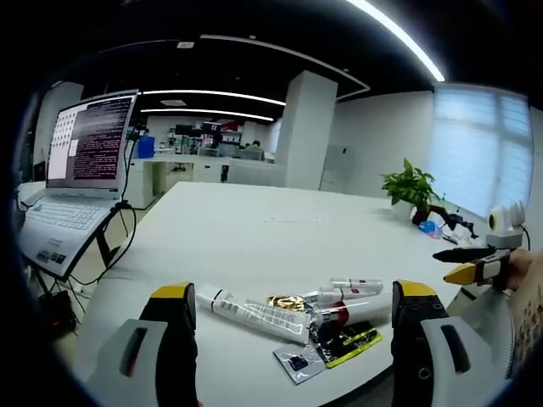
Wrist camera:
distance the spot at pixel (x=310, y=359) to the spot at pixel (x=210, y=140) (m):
3.79
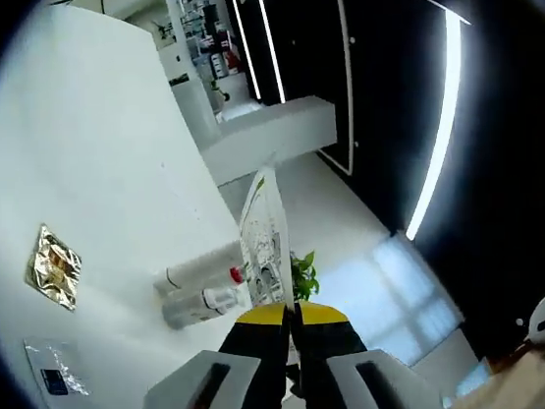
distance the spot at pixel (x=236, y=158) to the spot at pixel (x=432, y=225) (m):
2.83
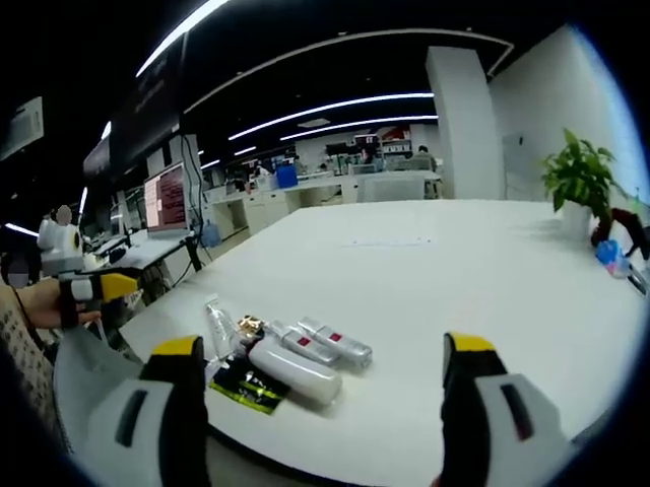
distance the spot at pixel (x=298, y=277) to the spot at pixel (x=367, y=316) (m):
0.22
